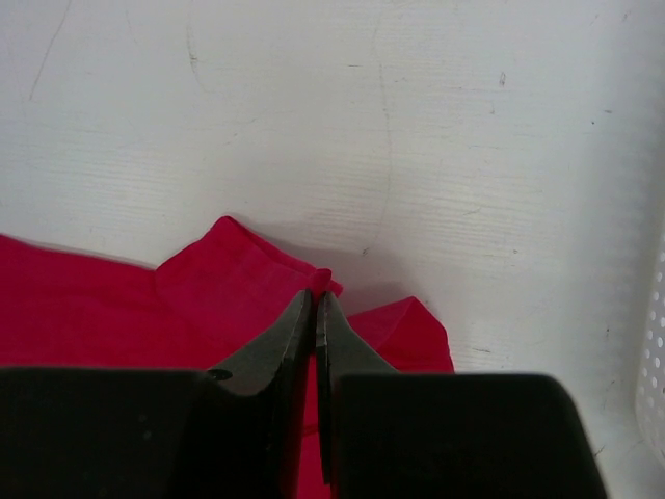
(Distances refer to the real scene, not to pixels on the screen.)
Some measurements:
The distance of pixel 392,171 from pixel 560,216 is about 10.5 cm.
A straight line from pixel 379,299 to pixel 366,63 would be 14.7 cm long.
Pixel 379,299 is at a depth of 26.2 cm.
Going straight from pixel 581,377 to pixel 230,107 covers 28.1 cm.
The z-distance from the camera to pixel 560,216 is 24.4 cm.
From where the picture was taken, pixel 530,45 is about 23.6 cm away.
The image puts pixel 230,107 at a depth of 26.1 cm.
